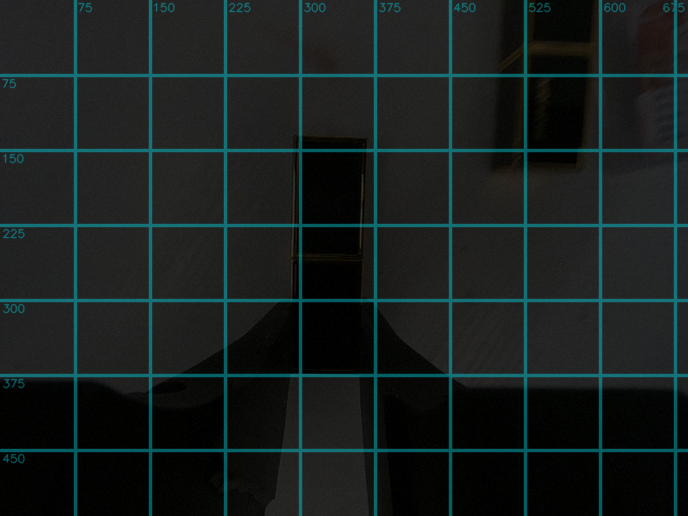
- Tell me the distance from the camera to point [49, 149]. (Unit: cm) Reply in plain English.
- The z-distance from the camera to point [49, 149] is 15.2 cm.
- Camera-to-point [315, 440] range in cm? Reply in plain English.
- From the viewpoint of this photo, point [315, 440] is 16.9 cm away.
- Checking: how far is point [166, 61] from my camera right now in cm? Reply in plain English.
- The depth of point [166, 61] is 14.8 cm.
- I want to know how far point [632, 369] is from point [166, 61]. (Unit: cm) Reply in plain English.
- A straight line from point [632, 369] to point [166, 61] would be 21.2 cm long.
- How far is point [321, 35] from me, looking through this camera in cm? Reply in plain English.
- The distance from the camera to point [321, 35] comes out to 14.8 cm.
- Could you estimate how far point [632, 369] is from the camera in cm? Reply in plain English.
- In this image, the depth of point [632, 369] is roughly 16.6 cm.
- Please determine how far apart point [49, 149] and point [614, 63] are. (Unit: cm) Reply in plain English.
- The real-world distance between point [49, 149] and point [614, 63] is approximately 20.1 cm.
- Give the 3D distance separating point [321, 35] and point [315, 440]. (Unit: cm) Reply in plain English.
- As the crow flies, point [321, 35] to point [315, 440] is 15.3 cm.
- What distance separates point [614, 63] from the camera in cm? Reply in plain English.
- Looking through the camera, point [614, 63] is about 14.0 cm away.
